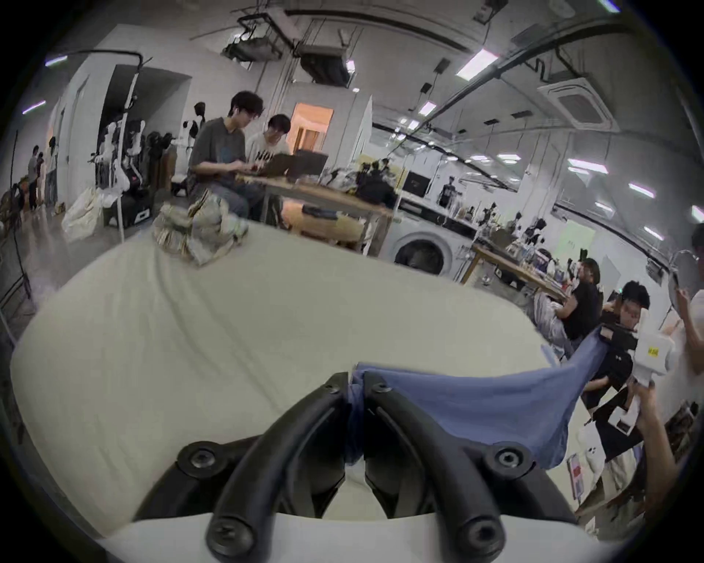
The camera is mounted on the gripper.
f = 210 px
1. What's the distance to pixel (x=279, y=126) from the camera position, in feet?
Around 4.6 feet.
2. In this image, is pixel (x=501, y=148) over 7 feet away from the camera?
Yes.
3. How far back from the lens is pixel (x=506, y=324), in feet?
Around 2.6 feet.
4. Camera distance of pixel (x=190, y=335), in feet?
Around 1.1 feet.
